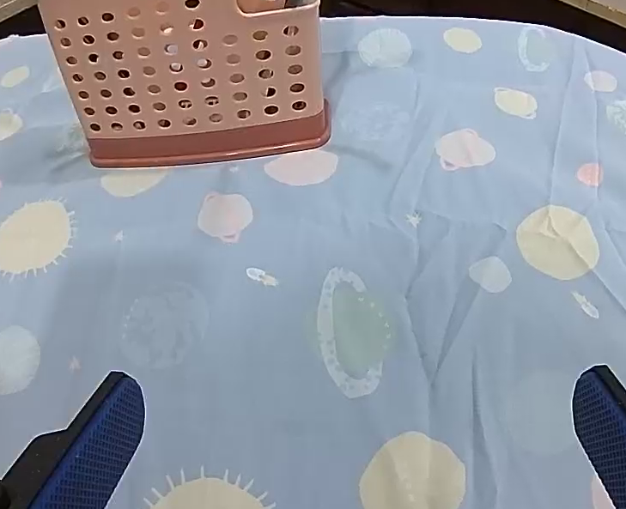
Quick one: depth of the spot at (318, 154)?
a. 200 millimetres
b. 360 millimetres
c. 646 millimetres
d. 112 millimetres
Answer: b
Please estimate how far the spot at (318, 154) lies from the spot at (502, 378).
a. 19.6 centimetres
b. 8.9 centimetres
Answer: a
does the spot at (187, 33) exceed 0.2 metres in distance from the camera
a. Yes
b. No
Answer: a
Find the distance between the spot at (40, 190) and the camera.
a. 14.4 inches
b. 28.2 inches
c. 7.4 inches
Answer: a
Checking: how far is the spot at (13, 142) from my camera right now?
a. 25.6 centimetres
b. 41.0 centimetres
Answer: b
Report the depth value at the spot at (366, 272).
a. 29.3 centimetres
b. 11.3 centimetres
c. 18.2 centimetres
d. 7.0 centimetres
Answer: a
